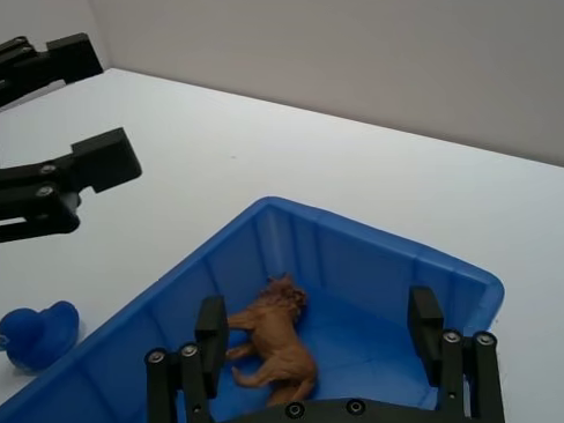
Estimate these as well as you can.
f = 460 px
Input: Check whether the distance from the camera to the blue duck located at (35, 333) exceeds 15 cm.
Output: Yes
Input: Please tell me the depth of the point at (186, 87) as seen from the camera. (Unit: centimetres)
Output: The depth is 72.0 cm.
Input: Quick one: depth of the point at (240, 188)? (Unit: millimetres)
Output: The camera is 483 mm from the point at (240, 188).
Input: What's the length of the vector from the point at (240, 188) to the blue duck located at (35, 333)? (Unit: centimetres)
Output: Best guess: 23.0 cm.
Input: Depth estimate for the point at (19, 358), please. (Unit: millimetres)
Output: Approximately 322 mm.
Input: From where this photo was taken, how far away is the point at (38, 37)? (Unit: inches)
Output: About 29.5 in from the camera.
